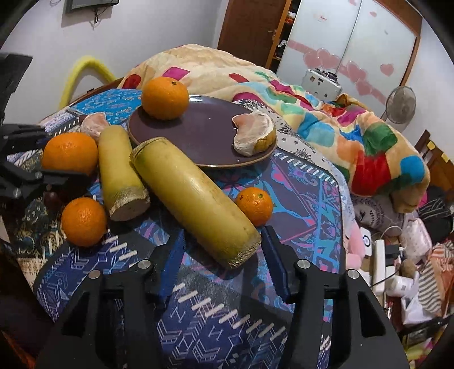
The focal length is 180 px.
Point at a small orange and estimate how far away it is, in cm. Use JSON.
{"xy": [254, 201], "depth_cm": 13.4}
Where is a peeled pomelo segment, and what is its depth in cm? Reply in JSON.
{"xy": [256, 133], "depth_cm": 19.4}
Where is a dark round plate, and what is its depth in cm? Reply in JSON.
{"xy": [204, 132], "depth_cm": 22.3}
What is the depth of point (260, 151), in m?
0.187
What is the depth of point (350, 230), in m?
0.370
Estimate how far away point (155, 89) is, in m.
0.185
